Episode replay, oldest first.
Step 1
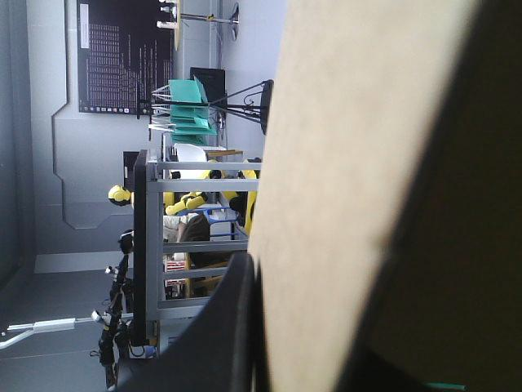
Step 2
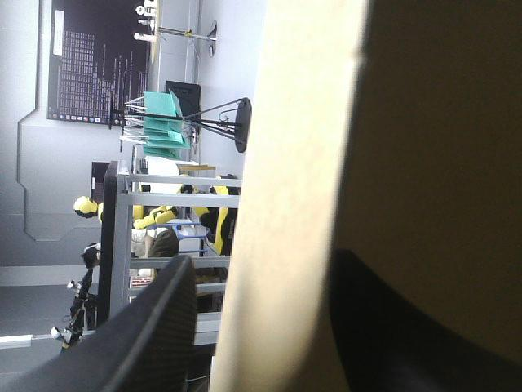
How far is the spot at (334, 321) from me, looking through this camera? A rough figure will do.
0.1 meters

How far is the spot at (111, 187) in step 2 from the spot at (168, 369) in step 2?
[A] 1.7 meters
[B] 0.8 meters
A

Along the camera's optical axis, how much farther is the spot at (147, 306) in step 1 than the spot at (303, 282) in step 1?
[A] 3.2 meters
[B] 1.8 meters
B

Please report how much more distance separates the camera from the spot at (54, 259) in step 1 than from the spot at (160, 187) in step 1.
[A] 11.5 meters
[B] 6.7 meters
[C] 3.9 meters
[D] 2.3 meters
C

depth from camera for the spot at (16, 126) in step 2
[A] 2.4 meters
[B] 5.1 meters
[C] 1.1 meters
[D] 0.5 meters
B

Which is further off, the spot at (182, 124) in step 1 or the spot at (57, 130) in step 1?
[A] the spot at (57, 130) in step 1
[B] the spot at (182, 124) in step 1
A

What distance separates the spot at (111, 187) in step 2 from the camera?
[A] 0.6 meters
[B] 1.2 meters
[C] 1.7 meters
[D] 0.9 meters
C

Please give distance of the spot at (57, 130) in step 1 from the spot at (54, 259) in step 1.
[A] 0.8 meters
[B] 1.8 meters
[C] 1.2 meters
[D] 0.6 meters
B

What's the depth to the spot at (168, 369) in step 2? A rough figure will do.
0.1 meters

